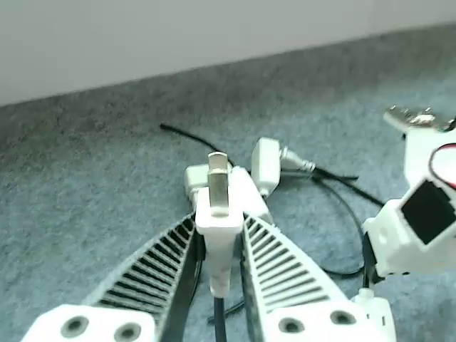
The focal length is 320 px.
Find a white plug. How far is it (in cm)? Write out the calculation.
Position in the image: (219, 219)
Opposite edges: (196, 225), (242, 225)
Apparent size = 242 - 196 = 46 px
True size ~ 1.6 cm
Distance from the camera = focal length * true size / apparent size = 320 * 1.6 / 46 = 11.1 cm
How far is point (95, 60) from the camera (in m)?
0.381
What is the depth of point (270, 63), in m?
0.451
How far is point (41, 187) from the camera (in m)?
0.318
